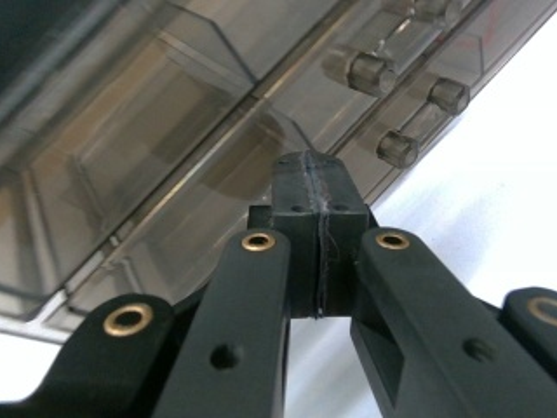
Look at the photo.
the box located at (133, 131) distance from lens = 3 in
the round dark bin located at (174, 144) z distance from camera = not in this picture
distance between the point at (154, 317) and the point at (523, 199) = 4 in
